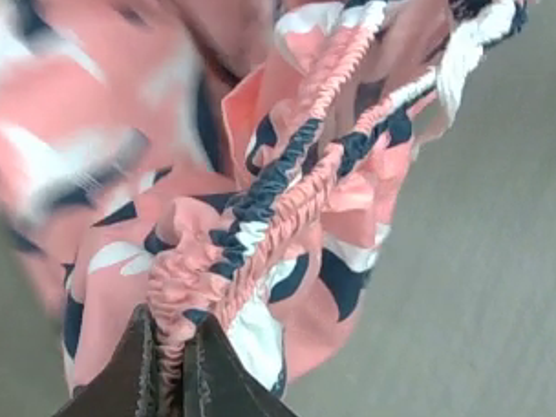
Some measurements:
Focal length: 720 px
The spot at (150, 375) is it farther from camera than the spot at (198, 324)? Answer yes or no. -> no
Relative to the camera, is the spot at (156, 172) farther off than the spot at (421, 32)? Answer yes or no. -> yes
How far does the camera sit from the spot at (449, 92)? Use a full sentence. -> The camera is separated from the spot at (449, 92) by 0.189 meters.
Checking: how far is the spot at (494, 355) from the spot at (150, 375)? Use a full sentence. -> The 3D distance between the spot at (494, 355) and the spot at (150, 375) comes to 0.369 meters.
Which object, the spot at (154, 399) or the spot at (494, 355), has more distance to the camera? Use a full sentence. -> Between the spot at (154, 399) and the spot at (494, 355), the more distant from the lens is the spot at (494, 355).
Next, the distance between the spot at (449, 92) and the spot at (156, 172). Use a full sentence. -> The 3D distance between the spot at (449, 92) and the spot at (156, 172) comes to 0.254 meters.
